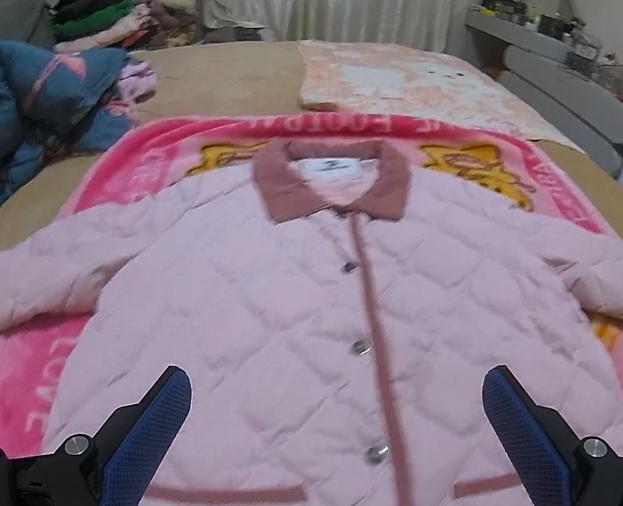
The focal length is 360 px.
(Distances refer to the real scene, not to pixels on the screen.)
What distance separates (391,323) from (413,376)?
60 millimetres

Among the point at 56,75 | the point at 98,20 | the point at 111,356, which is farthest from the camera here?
the point at 98,20

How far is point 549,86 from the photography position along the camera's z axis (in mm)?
1501

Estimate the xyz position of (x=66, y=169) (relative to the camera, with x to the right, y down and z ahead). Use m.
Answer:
(-0.530, -0.185, 0.625)

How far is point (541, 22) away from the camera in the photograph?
5.579 feet

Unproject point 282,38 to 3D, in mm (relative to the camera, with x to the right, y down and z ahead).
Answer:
(-227, -1552, 2251)

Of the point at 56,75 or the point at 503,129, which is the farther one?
the point at 503,129

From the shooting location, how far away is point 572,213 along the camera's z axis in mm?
511

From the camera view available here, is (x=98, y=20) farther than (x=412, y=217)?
Yes

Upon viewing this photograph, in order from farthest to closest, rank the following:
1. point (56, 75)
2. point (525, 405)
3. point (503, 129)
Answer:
point (503, 129)
point (56, 75)
point (525, 405)

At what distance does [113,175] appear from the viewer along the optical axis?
0.56 m

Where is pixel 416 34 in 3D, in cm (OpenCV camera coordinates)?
(78.1, -171.1, 232.4)

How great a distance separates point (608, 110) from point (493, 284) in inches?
61.35

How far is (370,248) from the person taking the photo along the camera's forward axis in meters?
0.40

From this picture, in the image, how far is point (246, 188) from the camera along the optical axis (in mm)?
478

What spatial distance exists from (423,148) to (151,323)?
55.0 centimetres

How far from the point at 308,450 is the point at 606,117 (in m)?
1.81

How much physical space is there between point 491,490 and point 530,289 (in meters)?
0.23

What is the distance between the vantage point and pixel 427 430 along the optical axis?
0.24 metres

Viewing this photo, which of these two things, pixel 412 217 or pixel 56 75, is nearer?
pixel 412 217

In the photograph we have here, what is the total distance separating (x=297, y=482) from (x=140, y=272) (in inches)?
10.55

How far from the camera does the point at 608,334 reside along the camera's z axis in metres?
0.33

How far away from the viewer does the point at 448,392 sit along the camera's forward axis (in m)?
0.27
